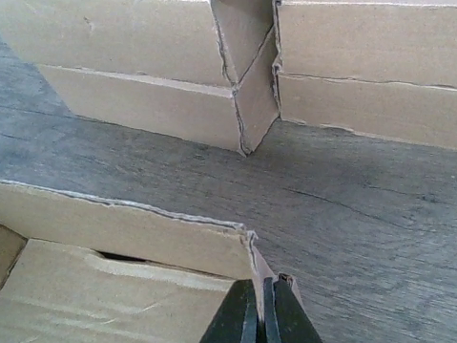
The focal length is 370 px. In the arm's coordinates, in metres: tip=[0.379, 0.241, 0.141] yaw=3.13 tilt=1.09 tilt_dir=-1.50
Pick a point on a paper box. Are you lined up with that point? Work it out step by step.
Paper box: at (198, 39)
Spot straight below the gripper: (259, 302)
Error right in the image ≈ -0.040 m
Error up in the image ≈ 0.159 m
Image right, in the arm's axes = (cos(yaw), sin(yaw)) = (cos(3.13), sin(3.13)) = (-1.000, 0.012)
Image up, in the arm's axes = (-sin(yaw), cos(yaw)) = (-0.012, -1.000)
Move = error right × image right + error up × image up = -0.040 × (-1.000, 0.012) + 0.159 × (-0.012, -1.000) = (0.038, -0.159) m
Goal = tip + move = (0.379, 0.241) + (0.038, -0.159) = (0.417, 0.082) m
Length of the move = √(0.038² + (-0.159)²) = 0.163 m
Lined up (within 0.02 m)? 0.163 ≥ 0.02, so no
